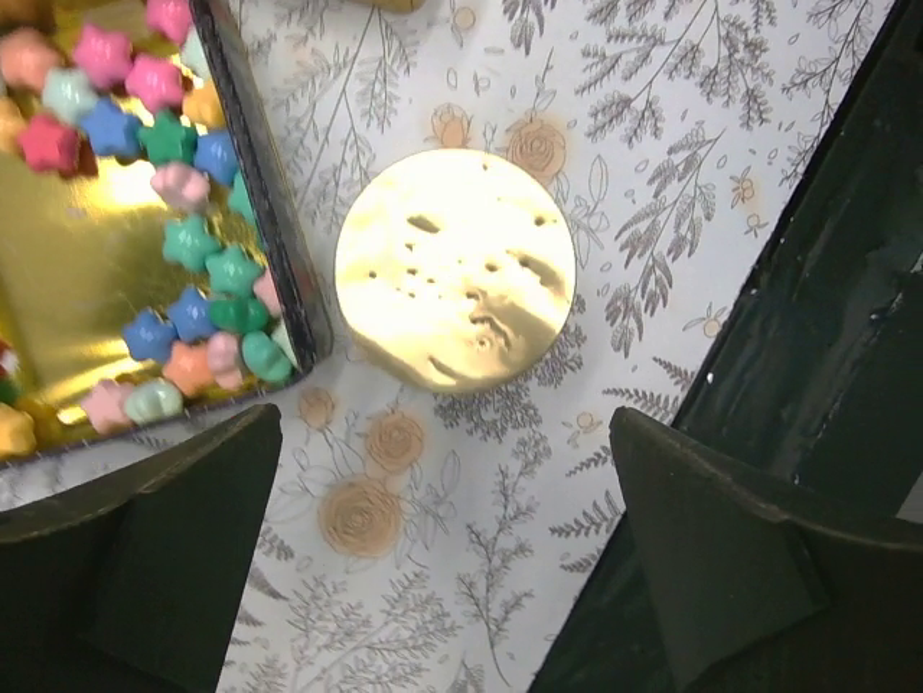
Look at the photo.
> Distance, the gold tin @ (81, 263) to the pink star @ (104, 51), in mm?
89 millimeters.
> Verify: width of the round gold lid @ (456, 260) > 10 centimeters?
Nope.
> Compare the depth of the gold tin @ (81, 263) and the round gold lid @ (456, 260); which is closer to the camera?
The round gold lid.
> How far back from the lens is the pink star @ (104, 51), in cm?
22.4 centimeters.
